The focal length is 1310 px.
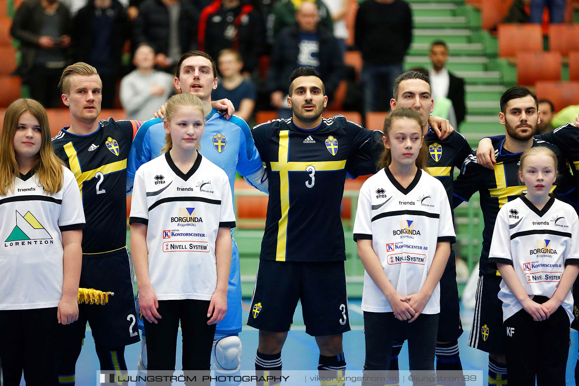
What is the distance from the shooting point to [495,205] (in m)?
8.41

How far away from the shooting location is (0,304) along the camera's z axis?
677 cm

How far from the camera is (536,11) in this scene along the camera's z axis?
22.4m

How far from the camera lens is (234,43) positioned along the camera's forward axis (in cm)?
1864

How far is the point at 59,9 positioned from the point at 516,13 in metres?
8.27

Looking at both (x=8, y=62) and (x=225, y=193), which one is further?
(x=8, y=62)

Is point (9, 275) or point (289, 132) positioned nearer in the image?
point (9, 275)

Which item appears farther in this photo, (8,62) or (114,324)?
(8,62)

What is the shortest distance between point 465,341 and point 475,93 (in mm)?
11077

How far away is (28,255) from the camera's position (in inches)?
270

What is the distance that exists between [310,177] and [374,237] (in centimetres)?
127

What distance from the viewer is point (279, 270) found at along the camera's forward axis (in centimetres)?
830

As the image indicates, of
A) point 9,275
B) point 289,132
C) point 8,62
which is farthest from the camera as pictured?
point 8,62

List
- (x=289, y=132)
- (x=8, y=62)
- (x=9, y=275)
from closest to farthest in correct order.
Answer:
(x=9, y=275), (x=289, y=132), (x=8, y=62)

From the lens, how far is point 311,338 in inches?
511

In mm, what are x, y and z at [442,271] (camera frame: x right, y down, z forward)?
(836, 430, 7152)

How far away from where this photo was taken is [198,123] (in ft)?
23.2

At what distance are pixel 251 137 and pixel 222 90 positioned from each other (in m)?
8.81

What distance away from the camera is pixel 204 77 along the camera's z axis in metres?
8.43

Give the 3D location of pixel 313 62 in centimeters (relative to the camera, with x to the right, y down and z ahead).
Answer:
(33, -179, 1795)

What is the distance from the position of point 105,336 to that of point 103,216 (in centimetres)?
73

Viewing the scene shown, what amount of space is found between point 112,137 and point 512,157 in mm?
2543

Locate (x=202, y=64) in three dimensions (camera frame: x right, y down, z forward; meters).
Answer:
(-0.56, -0.83, 8.43)
